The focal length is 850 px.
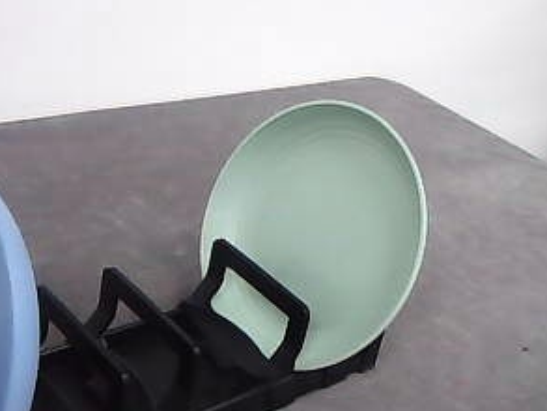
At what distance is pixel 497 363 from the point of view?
2.249 ft

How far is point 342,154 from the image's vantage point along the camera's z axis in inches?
25.45

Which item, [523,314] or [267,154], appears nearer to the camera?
[267,154]

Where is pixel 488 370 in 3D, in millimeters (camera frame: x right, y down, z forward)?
(176, 136, 676)

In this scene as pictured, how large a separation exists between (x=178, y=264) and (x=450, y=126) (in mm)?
543

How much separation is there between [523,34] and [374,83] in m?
0.39

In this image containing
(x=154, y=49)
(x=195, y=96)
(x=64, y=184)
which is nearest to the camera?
(x=64, y=184)

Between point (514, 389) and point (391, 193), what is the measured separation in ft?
0.65

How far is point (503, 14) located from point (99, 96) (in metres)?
0.74

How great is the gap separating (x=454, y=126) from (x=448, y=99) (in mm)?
304

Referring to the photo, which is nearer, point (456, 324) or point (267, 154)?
point (267, 154)

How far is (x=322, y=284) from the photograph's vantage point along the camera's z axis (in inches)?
24.70

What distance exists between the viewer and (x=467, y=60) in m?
1.42

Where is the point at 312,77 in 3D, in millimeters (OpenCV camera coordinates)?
(56, -180, 1217)

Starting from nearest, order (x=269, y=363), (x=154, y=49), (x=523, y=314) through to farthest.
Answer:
(x=269, y=363) → (x=523, y=314) → (x=154, y=49)

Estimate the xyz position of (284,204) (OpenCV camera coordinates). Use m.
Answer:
(0.009, -0.001, 0.670)

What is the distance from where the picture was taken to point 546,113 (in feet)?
5.47

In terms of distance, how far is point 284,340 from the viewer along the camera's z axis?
592 millimetres

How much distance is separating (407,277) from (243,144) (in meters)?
0.19

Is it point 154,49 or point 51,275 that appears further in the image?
point 154,49

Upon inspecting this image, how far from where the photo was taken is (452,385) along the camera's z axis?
0.65 metres

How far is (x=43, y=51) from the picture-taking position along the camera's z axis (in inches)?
36.58

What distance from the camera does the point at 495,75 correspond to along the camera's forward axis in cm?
149.5
